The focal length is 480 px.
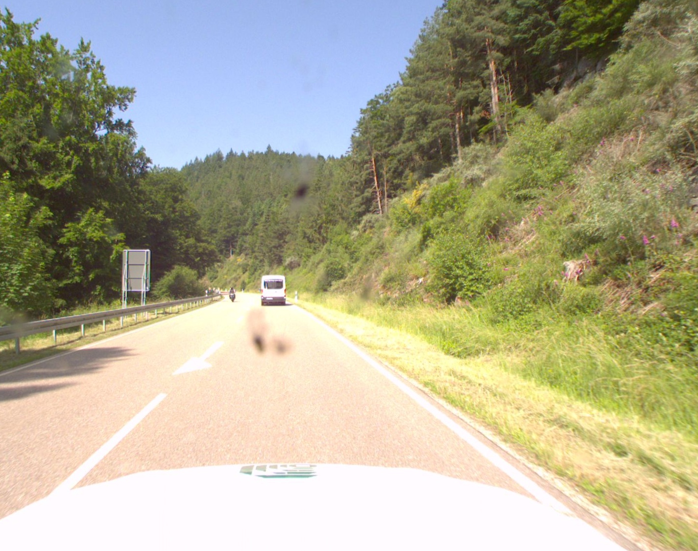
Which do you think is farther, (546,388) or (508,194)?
(508,194)

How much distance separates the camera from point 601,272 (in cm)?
1269

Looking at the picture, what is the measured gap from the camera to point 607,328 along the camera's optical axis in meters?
10.3

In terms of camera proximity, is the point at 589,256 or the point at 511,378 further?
the point at 589,256

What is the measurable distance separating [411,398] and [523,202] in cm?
1754

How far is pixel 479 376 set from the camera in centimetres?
811

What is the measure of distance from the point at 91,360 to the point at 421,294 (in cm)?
1765

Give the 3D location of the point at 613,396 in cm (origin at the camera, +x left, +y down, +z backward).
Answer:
(-322, 151, -659)

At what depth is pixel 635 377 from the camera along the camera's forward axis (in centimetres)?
734

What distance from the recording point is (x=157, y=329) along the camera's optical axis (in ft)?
55.8

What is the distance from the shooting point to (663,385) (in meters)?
7.08

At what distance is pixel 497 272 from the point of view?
704 inches

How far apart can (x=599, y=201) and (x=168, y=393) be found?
9.54 metres

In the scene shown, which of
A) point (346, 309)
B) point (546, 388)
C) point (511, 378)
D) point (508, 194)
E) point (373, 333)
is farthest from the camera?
point (346, 309)

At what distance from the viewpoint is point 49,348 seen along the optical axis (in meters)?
11.1

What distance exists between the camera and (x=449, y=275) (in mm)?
18367

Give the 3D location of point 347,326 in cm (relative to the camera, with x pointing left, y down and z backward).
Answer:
(21, 180, -1707)

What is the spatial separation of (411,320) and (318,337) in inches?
164

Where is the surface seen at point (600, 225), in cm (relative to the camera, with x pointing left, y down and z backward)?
(-546, -108, -1174)

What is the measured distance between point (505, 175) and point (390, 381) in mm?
19169

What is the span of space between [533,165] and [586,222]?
10169 millimetres

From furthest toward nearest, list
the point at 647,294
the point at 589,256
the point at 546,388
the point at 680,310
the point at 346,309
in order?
the point at 346,309 > the point at 589,256 > the point at 647,294 > the point at 680,310 > the point at 546,388

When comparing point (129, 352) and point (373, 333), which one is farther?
point (373, 333)
